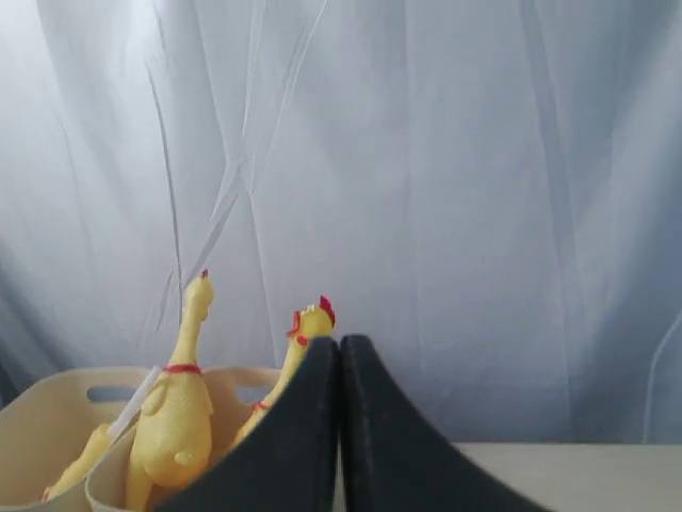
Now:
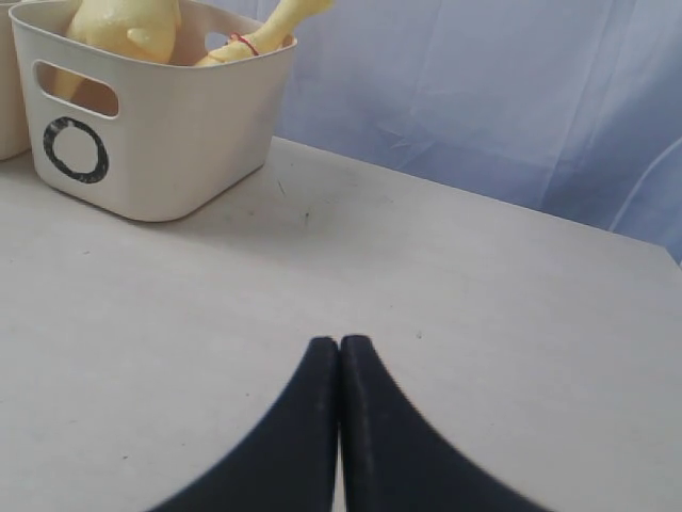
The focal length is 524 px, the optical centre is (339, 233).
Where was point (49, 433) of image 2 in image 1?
out of view
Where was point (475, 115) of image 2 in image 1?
[479, 359]
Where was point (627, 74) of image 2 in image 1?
[594, 297]
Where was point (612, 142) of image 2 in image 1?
[609, 351]
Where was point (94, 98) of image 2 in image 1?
out of view
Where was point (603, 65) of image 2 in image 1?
[571, 296]
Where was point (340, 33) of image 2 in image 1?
[341, 326]
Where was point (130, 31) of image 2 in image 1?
[176, 456]
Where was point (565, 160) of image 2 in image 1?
[575, 376]
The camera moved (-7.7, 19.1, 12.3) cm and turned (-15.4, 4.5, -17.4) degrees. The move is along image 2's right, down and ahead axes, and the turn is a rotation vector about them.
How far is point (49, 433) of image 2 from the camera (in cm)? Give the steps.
Match in image 1: out of view, so can't triangulate
Estimated depth ≈ 28.6 cm
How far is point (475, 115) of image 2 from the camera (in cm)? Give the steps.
Match in image 1: (479, 359)
Lens distortion: small
Without the rotation = (479, 359) rotated by (15.4, -4.5, 17.4) degrees = (411, 245)
Parallax in y = 245 - 115 = 130 px
Pixels from centre = 245 - 233 = 12 px
Depth = (focal length * move down - pixels from centre * move ahead) / parallax = (524 * 19.1 - 12 * 12.3) / 130 = (10008.4 - 147.6) / 130 = 9860.8 / 130 = 75.9 cm
